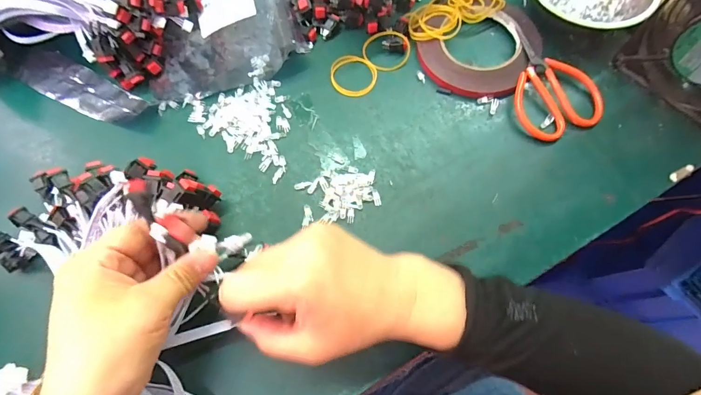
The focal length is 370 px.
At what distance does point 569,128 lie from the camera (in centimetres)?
35.1

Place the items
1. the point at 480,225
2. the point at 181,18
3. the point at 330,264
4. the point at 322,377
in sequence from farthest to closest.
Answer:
the point at 181,18
the point at 480,225
the point at 322,377
the point at 330,264

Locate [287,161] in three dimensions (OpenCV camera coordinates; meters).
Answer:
(-0.058, -0.033, 0.336)

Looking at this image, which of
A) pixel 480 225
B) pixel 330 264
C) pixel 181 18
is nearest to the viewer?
pixel 330 264

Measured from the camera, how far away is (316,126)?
0.35 metres

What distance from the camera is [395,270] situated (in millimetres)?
236

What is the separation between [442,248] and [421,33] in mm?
222

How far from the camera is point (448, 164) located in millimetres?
338

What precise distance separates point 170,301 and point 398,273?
0.14m

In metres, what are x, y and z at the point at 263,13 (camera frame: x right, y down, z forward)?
(-0.092, -0.194, 0.385)

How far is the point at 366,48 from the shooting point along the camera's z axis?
38.2 centimetres

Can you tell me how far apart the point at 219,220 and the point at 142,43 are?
193 millimetres

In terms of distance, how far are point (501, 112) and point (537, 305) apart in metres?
0.19

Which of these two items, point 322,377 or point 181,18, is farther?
point 181,18

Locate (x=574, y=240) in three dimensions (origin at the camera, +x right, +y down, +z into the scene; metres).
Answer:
(0.191, 0.036, 0.311)

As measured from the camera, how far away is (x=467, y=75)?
36.1 cm

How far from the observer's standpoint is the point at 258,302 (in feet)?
0.66

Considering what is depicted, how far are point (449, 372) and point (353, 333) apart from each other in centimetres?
24.4

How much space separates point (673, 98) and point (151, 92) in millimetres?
508

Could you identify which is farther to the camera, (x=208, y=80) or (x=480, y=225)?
(x=208, y=80)

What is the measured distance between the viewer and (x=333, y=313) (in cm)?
20.5

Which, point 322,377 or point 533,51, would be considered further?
point 533,51

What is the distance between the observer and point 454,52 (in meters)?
0.37
